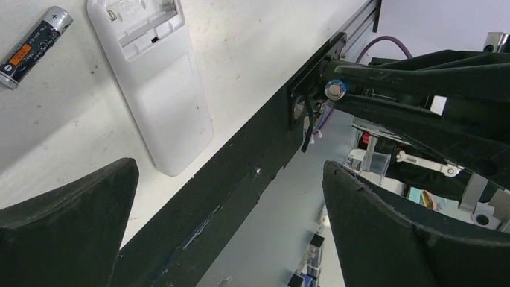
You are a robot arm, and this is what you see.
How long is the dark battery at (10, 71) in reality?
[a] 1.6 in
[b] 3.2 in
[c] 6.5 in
a
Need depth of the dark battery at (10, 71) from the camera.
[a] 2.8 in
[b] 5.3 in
b
